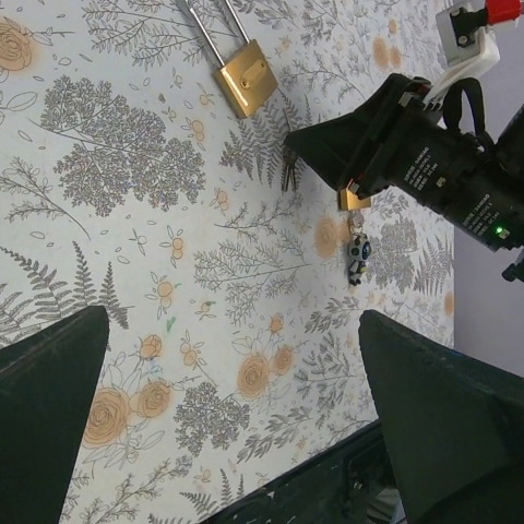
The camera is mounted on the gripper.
Prompt: Distance, please: fingertips to the brass padlock at <248, 82>.
Response: 27.0 centimeters.

